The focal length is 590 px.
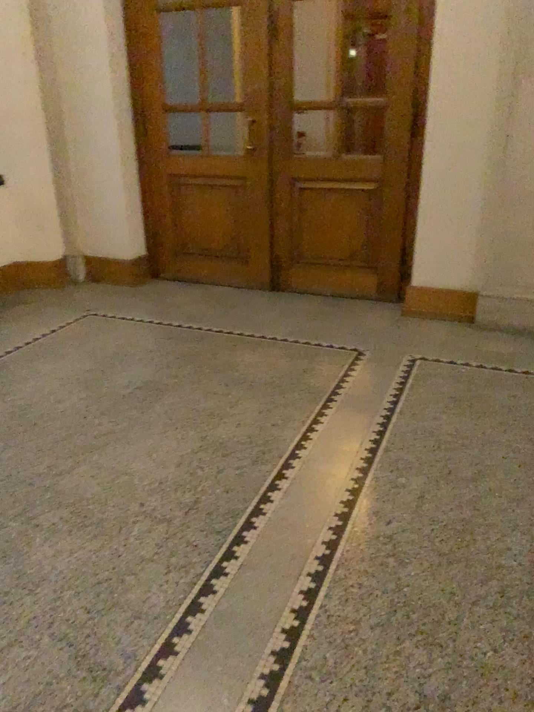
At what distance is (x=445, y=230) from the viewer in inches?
155

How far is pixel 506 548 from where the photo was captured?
2012 millimetres

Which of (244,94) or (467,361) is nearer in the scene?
(467,361)

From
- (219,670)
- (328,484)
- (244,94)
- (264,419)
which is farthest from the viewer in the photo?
(244,94)

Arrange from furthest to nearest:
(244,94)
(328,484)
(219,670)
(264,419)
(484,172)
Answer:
1. (244,94)
2. (484,172)
3. (264,419)
4. (328,484)
5. (219,670)

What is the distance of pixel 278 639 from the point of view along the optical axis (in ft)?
5.53

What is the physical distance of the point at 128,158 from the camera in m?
4.85

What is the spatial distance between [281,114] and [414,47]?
40.3 inches

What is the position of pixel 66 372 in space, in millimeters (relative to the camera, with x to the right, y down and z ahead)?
(-1158, 142, 3418)

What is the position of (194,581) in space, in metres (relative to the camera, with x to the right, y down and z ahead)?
(-0.23, 0.75, 1.90)

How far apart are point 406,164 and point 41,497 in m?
3.22

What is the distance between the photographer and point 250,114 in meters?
4.41

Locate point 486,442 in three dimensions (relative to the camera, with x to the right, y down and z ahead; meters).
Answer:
(1.00, 0.42, 2.65)

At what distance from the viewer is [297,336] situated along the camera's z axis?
3.90 metres

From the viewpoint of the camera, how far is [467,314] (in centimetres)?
399

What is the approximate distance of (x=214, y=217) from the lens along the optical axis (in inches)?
190

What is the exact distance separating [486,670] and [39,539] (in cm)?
151

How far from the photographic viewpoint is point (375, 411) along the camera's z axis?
2939mm

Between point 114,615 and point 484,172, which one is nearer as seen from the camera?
point 114,615

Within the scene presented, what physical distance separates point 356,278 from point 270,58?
1712 millimetres

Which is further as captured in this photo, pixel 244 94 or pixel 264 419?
pixel 244 94

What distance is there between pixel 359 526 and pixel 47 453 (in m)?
1.41

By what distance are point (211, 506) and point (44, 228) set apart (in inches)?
140
